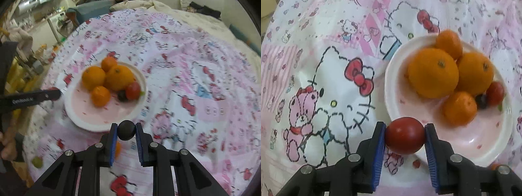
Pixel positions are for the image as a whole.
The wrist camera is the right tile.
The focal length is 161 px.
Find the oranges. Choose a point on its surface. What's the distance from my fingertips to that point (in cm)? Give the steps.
Where the fingertips would meet: pixel (404, 128), depth ≈ 13.1 cm
Oranges: pixel (433, 73), depth ≈ 17.2 cm
Ahead = object depth - fingertip depth = 17.2 - 13.1 = 4.1 cm
Right of the fingertips ≈ 3.2 cm
Down from the fingertips ≈ -4.9 cm
Total distance = √(ahead² + right² + down²) = √(4.1² + 3.2² + (-4.9)²) = 7.1 cm
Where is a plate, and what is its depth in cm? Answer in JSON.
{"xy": [495, 149], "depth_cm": 17.9}
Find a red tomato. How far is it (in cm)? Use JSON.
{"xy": [405, 135], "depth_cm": 10.8}
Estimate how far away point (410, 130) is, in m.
0.110
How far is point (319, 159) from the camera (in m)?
0.134
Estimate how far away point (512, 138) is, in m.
0.205
